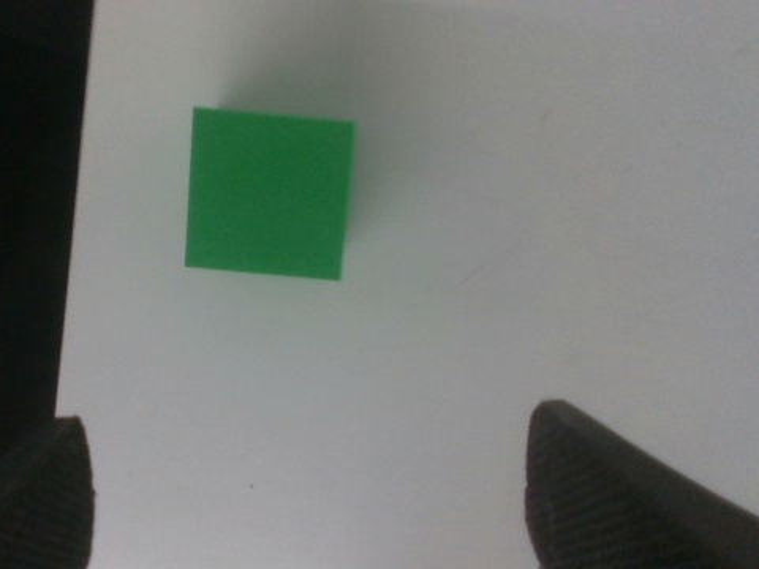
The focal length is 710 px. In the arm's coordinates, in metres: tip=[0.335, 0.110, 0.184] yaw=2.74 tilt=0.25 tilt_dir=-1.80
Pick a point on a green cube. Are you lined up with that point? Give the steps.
Green cube: pixel (271, 160)
Spot straight below the gripper: (324, 306)
Gap right in the image ~ -0.014 m
Gap up in the image ~ 0.053 m
Image right, in the arm's axes = (cos(yaw), sin(yaw)) = (cos(2.74), sin(2.74)) = (-0.920, 0.391)
Image up, in the arm's axes = (-sin(yaw), cos(yaw)) = (-0.391, -0.920)
Move = gap right * image right + gap up * image up = -0.014 * (-0.920, 0.391) + 0.053 * (-0.391, -0.920) = (-0.008, -0.054) m
Goal = tip + move = (0.335, 0.110) + (-0.008, -0.054) = (0.327, 0.056) m
Distance to move = sqrt((-0.008)**2 + (-0.054)**2) = 0.055 m
Lined up (within 0.02 m)? 0.055 >= 0.02, so no
